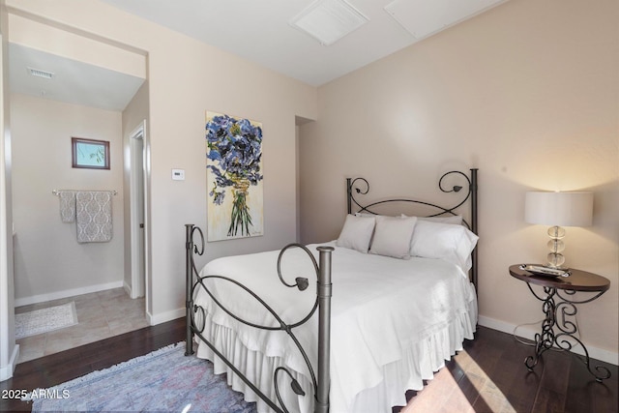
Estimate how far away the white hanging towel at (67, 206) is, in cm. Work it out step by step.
Edge pixels: (66, 190), (66, 223)
Real size ≈ 40.1 cm
Size in the image = 223 - 190 = 33 px
Focal length ≈ 280 px
Distance = focal length * real size / size in the image = 280 * 40.1 / 33 = 340.2 cm
